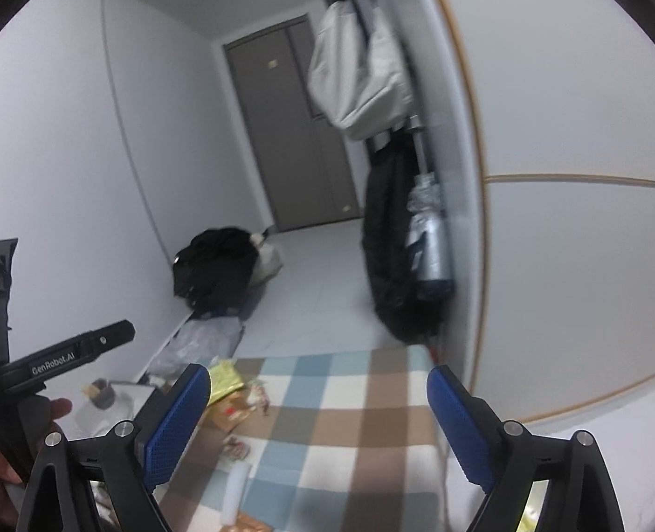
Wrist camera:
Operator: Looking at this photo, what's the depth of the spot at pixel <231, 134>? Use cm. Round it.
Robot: ~220 cm
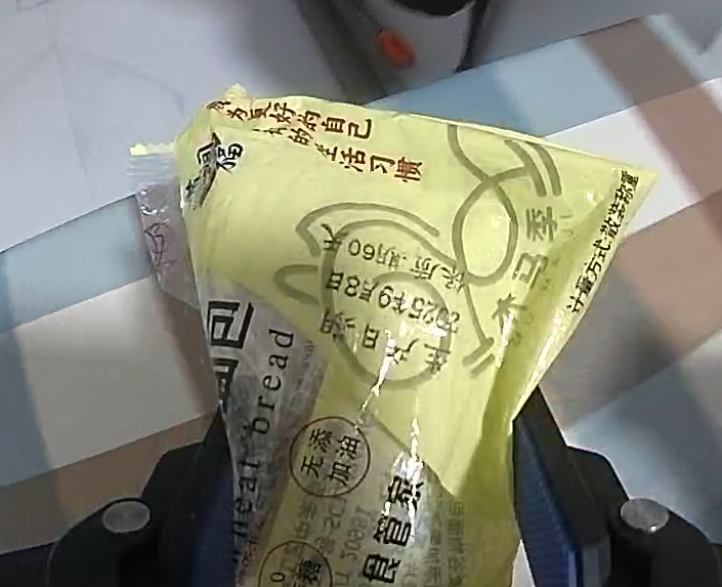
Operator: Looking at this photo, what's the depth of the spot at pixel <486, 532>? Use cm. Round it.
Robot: ~10 cm
